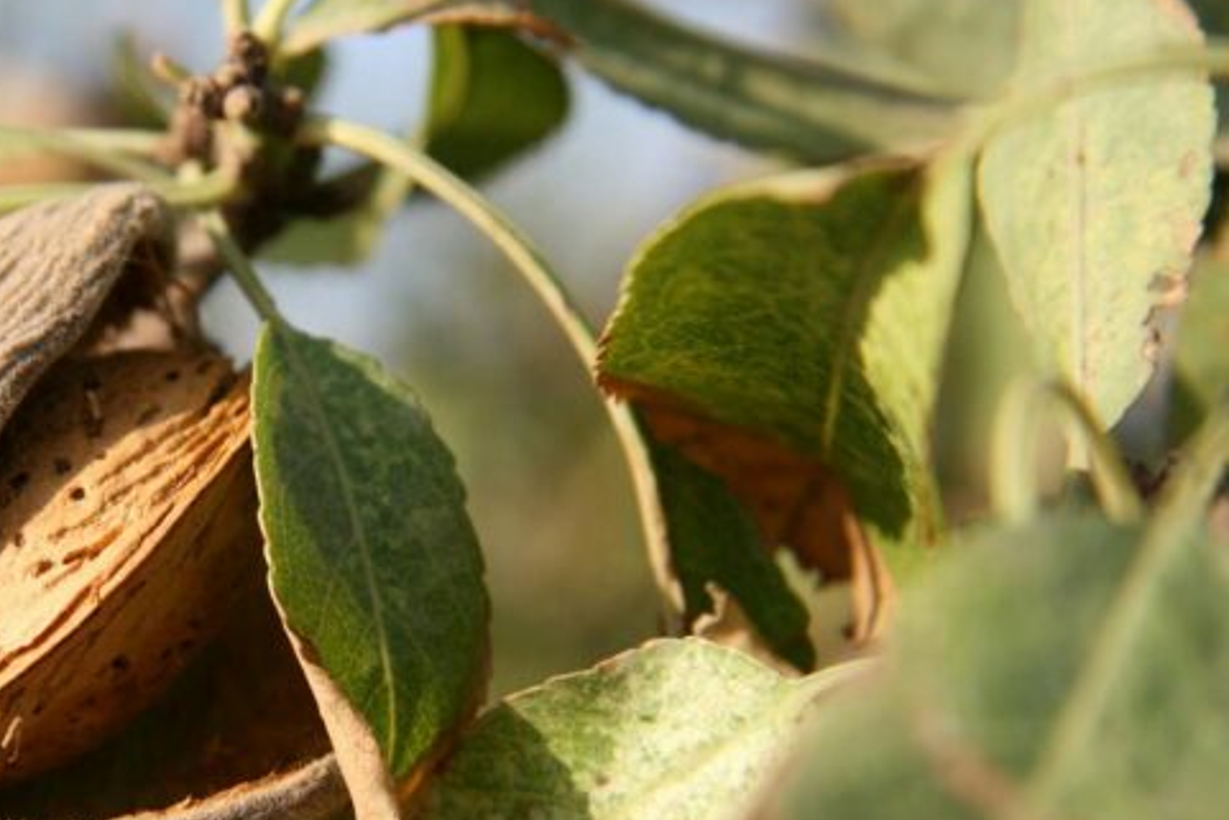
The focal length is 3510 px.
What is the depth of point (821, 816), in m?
0.152
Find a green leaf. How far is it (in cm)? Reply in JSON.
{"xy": [369, 576], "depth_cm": 19.2}
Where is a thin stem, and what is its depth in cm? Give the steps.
Pixel: (540, 289)
Endpoints: (325, 116), (678, 611)
Apparent size = √((678 - 325)² + (611 - 116)²) = 608 px
True size ≈ 3.6 cm
Depth = focal length · true size / apparent size = 3510 · 3.6 / 608 = 20.8 cm
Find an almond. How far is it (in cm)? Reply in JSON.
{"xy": [77, 573], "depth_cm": 19.4}
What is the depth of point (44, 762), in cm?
19.9
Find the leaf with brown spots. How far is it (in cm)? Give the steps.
Pixel: (803, 353)
Endpoints: (798, 174), (864, 629)
Apparent size = √((864 - 798)² + (629 - 174)²) = 460 px
True size ≈ 2.7 cm
Depth = focal length · true size / apparent size = 3510 · 2.7 / 460 = 20.6 cm
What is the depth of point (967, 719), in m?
0.155
